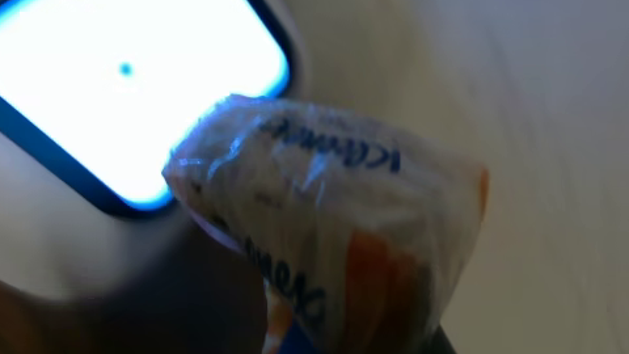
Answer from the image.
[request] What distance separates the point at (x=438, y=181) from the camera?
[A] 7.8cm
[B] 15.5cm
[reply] A
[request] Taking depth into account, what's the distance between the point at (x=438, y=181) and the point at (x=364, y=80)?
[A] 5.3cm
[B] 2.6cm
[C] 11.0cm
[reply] C
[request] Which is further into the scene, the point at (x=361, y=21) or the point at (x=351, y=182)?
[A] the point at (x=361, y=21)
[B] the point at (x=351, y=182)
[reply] A
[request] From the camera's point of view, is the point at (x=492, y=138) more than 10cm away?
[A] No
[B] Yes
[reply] B
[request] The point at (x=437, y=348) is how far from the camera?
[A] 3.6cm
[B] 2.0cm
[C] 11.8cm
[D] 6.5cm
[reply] D
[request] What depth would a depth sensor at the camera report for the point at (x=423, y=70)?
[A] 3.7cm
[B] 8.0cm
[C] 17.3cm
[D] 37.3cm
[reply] C
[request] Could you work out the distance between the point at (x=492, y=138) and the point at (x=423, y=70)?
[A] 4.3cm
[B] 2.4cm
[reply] A
